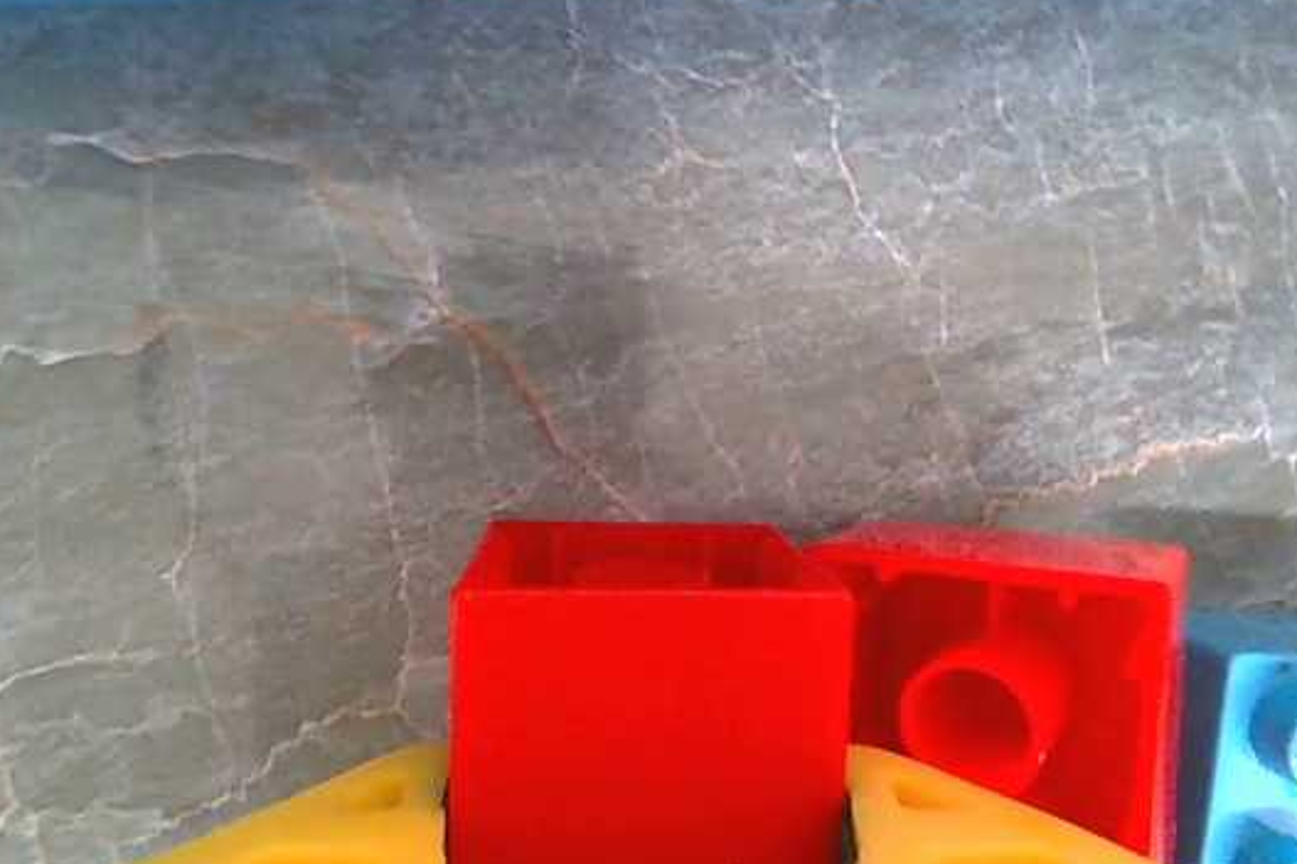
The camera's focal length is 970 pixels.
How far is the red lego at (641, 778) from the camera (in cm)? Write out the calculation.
Actual size ~ 3.0 cm
Endpoints: (451, 777), (842, 781)
Size in the image = sqrt((842 - 451)**2 + (781 - 777)**2) = 391 px
Depth = focal length * actual size / size in the image = 970 * 3.0 / 391 = 7.4 cm
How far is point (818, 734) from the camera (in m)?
0.075
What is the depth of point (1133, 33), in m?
0.110
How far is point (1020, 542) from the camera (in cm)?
10.6
